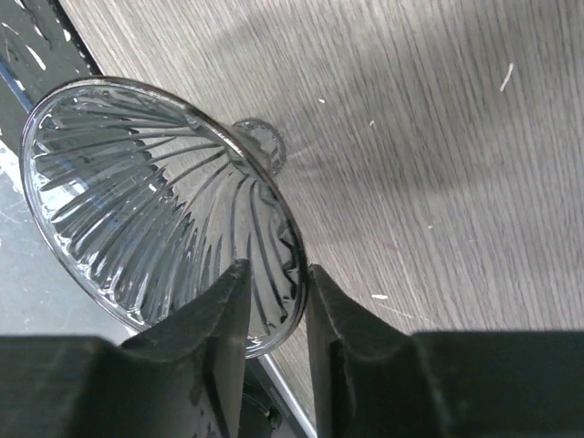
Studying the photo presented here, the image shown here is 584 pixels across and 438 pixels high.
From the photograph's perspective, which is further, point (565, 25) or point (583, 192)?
point (583, 192)

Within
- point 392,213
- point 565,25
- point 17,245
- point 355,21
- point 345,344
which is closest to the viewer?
point 345,344

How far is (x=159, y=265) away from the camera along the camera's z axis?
161mm

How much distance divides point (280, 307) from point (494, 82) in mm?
113

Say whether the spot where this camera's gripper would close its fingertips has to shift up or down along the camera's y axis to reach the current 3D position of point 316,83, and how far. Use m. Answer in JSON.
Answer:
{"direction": "up", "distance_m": 0.078}

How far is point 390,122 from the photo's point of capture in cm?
16.6

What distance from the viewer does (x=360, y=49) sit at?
0.155 m

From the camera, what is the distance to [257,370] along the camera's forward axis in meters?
0.294

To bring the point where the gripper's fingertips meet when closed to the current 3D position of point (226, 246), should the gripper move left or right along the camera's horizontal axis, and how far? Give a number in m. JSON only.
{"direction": "left", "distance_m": 0.019}

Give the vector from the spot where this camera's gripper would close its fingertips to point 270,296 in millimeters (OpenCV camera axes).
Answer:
(-2, 8, -9)

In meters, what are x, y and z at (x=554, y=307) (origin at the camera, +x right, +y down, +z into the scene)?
(0.123, 0.042, 0.185)

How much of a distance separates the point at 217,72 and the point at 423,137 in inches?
3.80

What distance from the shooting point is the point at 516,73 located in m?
0.142

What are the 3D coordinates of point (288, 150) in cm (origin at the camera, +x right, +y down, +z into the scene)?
(-0.2, -3.3, 19.0)

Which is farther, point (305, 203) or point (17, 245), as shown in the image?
point (17, 245)

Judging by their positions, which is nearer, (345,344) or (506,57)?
(345,344)

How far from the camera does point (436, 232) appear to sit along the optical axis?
18.6 centimetres

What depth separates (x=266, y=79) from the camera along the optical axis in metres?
0.175

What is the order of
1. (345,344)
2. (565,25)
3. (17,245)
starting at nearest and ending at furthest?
(345,344)
(565,25)
(17,245)

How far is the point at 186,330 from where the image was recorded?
8.2 centimetres

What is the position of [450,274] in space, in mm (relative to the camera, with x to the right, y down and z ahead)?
(78, 27, 195)

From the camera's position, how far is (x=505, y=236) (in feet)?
0.574

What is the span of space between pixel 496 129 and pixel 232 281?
0.116 metres

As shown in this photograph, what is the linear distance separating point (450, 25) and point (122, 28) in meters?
0.146

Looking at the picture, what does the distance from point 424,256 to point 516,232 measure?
0.136 ft

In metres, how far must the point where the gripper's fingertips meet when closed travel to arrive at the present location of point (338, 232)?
0.065

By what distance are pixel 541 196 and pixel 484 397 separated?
157mm
